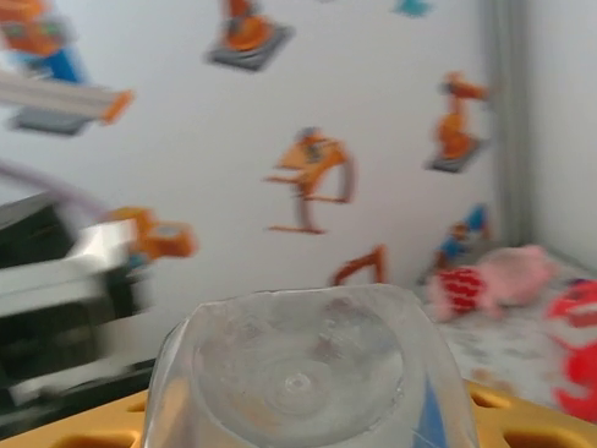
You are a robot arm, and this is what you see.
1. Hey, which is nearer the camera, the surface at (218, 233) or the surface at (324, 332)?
The surface at (324, 332) is nearer.
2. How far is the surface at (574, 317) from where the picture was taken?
Roughly 0.634 m from the viewpoint.
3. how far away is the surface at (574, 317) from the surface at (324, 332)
0.669 m or so.
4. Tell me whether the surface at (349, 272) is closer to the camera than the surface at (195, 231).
no
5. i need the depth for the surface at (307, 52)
The surface at (307, 52) sits about 0.706 m away.
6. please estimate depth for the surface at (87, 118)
I'd say 0.639 m.
